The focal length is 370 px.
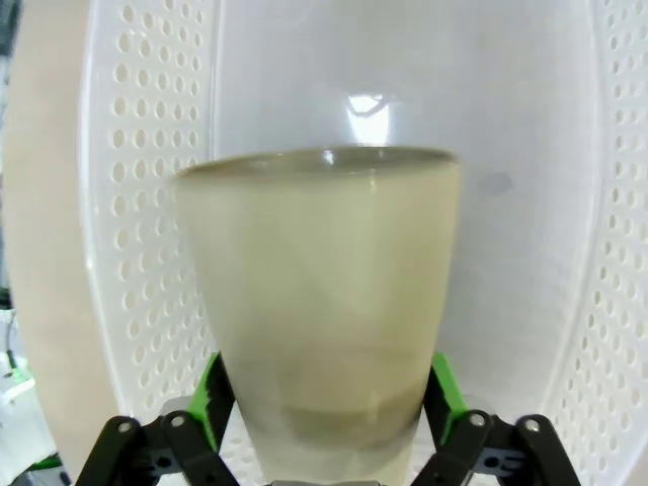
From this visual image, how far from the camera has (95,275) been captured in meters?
0.115

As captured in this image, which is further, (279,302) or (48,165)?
(48,165)

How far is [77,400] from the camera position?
0.244m

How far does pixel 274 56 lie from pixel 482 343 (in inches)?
6.76

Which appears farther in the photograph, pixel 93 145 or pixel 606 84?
pixel 606 84

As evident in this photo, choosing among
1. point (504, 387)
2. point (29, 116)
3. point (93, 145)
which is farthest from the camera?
point (29, 116)

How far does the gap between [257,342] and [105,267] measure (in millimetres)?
71

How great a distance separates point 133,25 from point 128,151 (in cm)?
4.8

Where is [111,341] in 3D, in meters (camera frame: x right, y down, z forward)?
(-0.083, 0.033, 0.124)

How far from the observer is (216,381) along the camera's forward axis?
115 millimetres

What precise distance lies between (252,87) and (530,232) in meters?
0.147

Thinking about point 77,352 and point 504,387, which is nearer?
point 504,387

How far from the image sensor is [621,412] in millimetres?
105

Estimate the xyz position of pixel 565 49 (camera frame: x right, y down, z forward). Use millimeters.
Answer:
(113, -97, 128)

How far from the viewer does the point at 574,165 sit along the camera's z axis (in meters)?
0.140

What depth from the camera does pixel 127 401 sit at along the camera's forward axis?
0.133 m

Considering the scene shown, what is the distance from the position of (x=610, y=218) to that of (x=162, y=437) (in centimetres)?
20.2

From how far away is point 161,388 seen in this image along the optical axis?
0.504 ft

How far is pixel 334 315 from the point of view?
3.30 inches

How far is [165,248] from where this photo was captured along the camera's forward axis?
149 millimetres

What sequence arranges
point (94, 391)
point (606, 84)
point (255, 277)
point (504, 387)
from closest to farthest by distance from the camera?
point (255, 277) < point (606, 84) < point (504, 387) < point (94, 391)

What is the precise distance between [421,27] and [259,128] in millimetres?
89

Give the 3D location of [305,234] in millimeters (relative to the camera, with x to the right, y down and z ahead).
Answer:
(-4, -4, 76)
